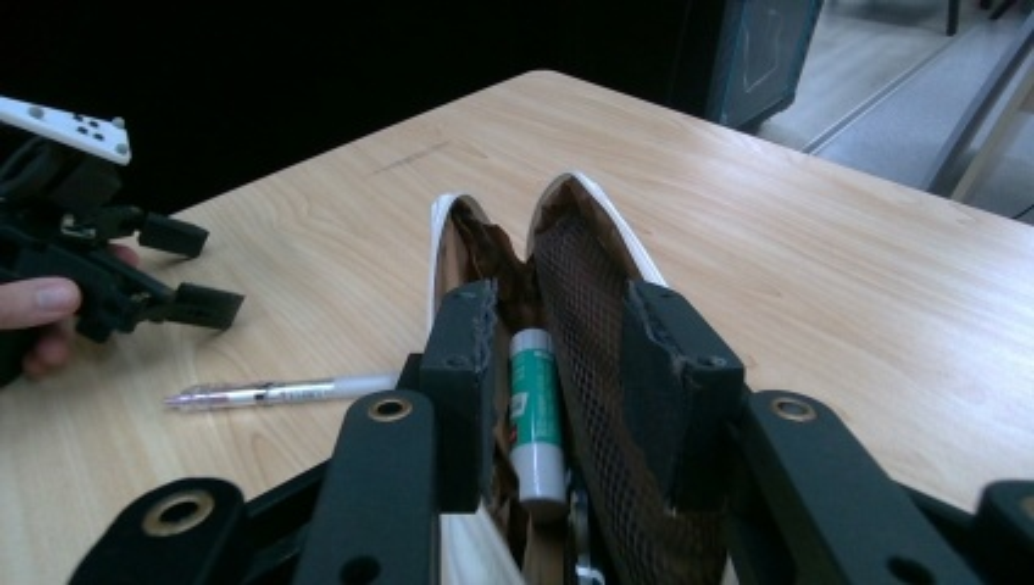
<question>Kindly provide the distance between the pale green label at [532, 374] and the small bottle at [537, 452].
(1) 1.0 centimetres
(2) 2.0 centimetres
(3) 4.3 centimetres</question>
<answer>3</answer>
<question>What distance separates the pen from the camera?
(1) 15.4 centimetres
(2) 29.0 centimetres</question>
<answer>2</answer>
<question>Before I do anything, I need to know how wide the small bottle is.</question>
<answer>2.2 centimetres</answer>
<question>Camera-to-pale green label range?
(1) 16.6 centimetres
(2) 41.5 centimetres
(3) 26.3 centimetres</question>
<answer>3</answer>
